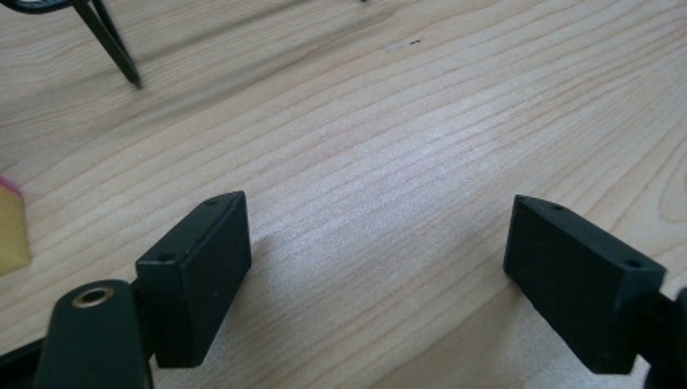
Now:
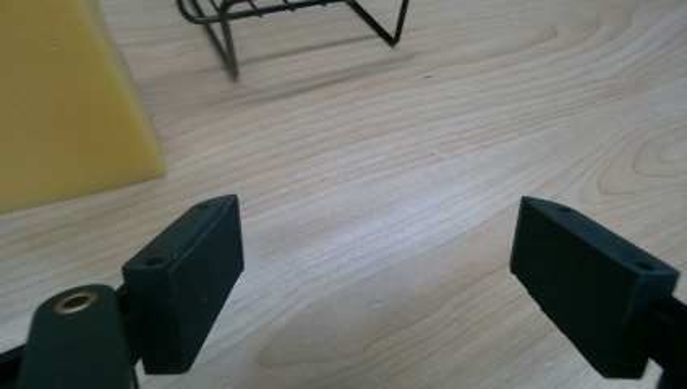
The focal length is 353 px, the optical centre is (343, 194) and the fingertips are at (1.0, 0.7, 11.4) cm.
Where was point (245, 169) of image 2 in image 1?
[152, 234]
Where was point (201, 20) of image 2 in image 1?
[39, 7]
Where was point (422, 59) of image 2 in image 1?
[406, 14]
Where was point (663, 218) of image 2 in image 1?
out of view
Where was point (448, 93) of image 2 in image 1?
[447, 63]
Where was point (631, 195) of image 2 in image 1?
out of view
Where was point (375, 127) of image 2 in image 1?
[343, 134]
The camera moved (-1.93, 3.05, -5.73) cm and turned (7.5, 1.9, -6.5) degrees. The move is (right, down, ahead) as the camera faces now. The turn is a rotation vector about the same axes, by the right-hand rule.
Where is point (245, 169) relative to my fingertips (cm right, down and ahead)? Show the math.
In image 1: (152, 234)
Lens distortion: small
Corrected for the turn = (152, 234) rotated by (-7.5, -1.9, 6.5) degrees = (126, 259)
Disparity in x = 126 - 245 = -119 px
Pixels from centre = 126 - 343 = -217 px
Depth = (focal length * move right - pixels from centre * move ahead) / disparity = (353 * (-1.93) - (-217) * (-5.73)) / (-119) = (-681.29 - 1243.41) / (-119) = -1924.7 / (-119) = 16.2 cm
Right of the camera = (x - centre x) * depth / focal length = (245 - 343) * 16.2 / 353 = -4.5 cm
Down from the camera = (y - centre y) * depth / focal length = (169 - 194) * 16.2 / 353 = -1.1 cm
From the fingertips = (right, down, depth) - fingertips = (-4.5, -1.1, 16.2) - (1.0, 0.7, 11.4) = (-5.5, -1.8, 4.8) cm
Would closing now pinch that exact spot? no
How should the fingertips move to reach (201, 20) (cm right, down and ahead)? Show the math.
In image 1: (39, 7)
Lens distortion: small
Corrected for the turn = (39, 7) rotated by (-7.5, -1.9, 6.5) degrees = (59, 27)
Disparity in x = 59 - 201 = -142 px
Pixels from centre = 59 - 343 = -284 px
Depth = (focal length * move right - pixels from centre * move ahead) / disparity = (353 * (-1.93) - (-284) * (-5.73)) / (-142) = (-681.29 - 1627.32) / (-142) = -2308.61 / (-142) = 16.3 cm
Right of the camera = (x - centre x) * depth / focal length = (201 - 343) * 16.3 / 353 = -6.6 cm
Down from the camera = (y - centre y) * depth / focal length = (20 - 194) * 16.3 / 353 = -8.0 cm
From the fingertips = (right, down, depth) - fingertips = (-6.6, -8.0, 16.3) - (1.0, 0.7, 11.4) = (-7.6, -8.7, 4.9) cm
Would closing now pinch that exact spot? no
